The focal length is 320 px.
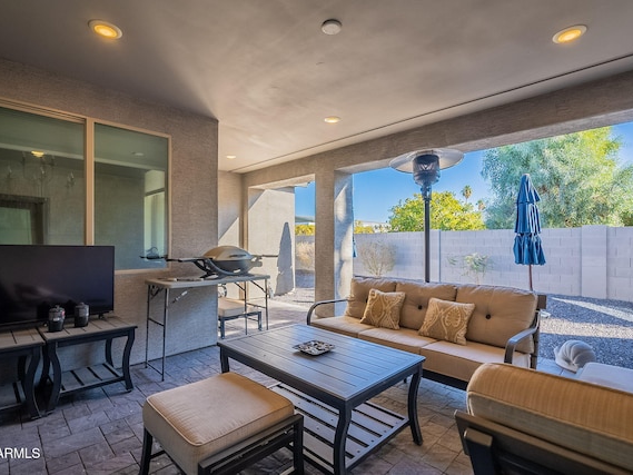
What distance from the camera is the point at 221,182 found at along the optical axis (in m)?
6.59

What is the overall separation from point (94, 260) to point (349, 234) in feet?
11.3

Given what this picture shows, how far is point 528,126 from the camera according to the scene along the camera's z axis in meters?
3.24

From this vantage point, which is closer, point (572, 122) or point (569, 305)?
point (572, 122)

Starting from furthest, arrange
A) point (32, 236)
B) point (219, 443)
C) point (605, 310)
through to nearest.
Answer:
point (605, 310)
point (32, 236)
point (219, 443)

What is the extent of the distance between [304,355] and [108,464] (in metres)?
1.29

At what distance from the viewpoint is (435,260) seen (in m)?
5.01

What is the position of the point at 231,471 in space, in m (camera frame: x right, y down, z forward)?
(-0.37, 1.02, 1.39)

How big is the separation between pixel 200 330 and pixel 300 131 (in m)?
2.88

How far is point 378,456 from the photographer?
1.98m

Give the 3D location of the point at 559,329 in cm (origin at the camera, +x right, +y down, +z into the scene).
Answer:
(278, 106, 366)

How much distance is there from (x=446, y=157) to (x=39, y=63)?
3798mm

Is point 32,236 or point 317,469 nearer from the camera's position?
point 317,469

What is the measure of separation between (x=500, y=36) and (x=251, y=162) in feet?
14.7

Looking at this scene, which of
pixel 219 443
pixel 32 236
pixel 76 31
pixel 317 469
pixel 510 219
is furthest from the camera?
pixel 510 219

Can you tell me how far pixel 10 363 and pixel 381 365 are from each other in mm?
3088

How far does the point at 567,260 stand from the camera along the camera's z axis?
3.85 metres

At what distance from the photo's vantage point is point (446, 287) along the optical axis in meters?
3.10

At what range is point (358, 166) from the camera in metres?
4.82

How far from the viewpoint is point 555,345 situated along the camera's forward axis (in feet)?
11.7

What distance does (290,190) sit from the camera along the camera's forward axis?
7799 mm

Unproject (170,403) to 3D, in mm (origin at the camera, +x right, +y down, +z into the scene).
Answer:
(-734, 834, 1604)

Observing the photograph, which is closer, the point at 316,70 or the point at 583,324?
the point at 316,70
